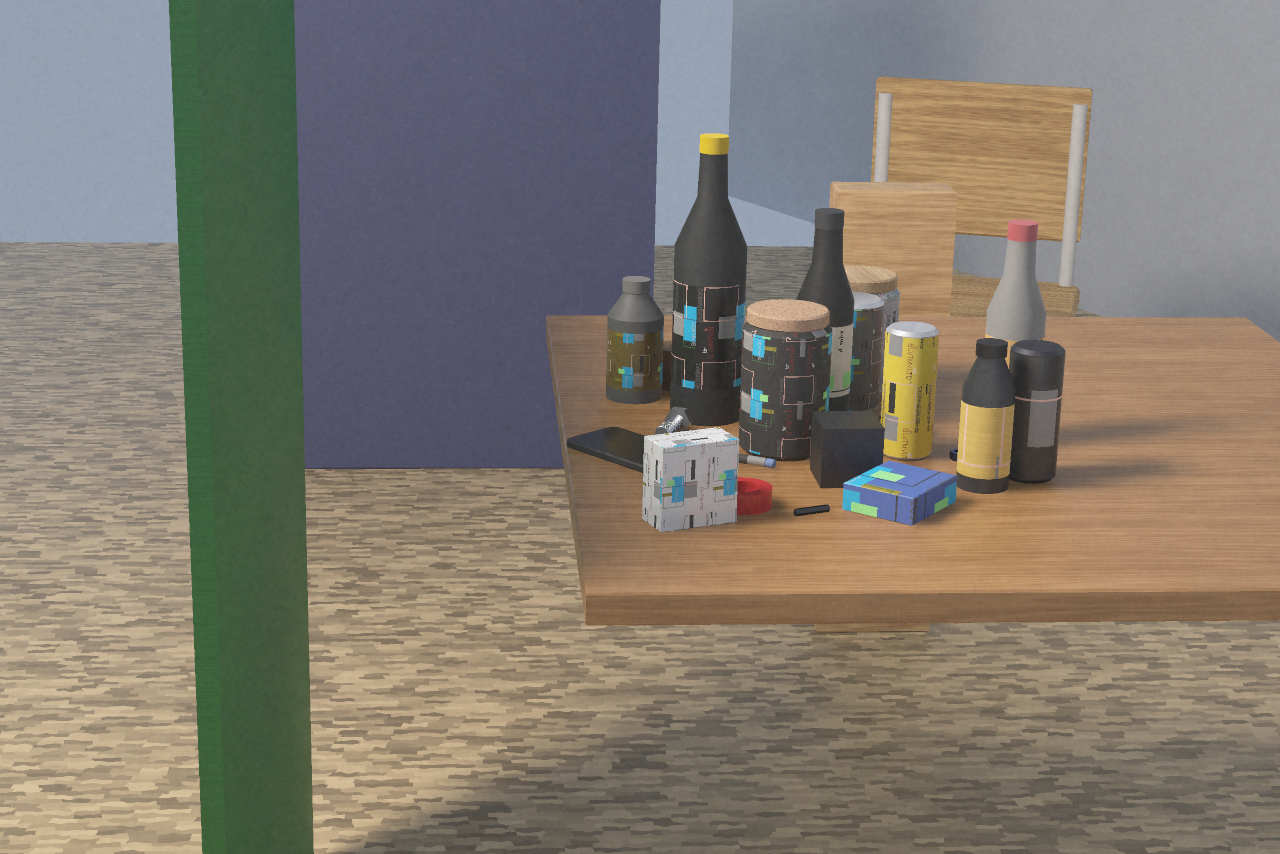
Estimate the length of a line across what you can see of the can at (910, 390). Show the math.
Real size ≈ 5.2 cm
Endpoints: (882, 389), (934, 392)
Size in pixels = √((934 - 882)² + (392 - 389)²) = 52 px
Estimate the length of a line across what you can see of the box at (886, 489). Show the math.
Real size ≈ 10.1 cm
Endpoints: (847, 481), (950, 504)
Size in pixels = √((950 - 847)² + (504 - 481)²) = 106 px
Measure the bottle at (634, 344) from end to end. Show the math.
Real size ≈ 13.8 cm
Endpoints: (633, 403), (636, 276)
Size in pixels = √((636 - 633)² + (403 - 276)²) = 127 px
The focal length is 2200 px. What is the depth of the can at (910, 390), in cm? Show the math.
Distance = focal length × real size / size in pixels = 2200 × 5.2 / 52 = 220.0 cm
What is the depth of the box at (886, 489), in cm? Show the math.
Distance = focal length × real size / size in pixels = 2200 × 10.1 / 106 = 209.6 cm
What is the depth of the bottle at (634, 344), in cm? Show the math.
Distance = focal length × real size / size in pixels = 2200 × 13.8 / 127 = 239.1 cm
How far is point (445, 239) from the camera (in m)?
4.50
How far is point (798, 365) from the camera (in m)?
2.17
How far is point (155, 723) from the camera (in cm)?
340.3
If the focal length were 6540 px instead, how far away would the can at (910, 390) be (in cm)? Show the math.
Distance = focal length × real size / size in pixels = 6540 × 5.2 / 52 = 654.0 cm
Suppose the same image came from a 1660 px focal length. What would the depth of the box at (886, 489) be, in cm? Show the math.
Distance = focal length × real size / size in pixels = 1660 × 10.1 / 106 = 158.2 cm
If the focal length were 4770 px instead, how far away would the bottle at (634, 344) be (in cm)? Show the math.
Distance = focal length × real size / size in pixels = 4770 × 13.8 / 127 = 518.3 cm
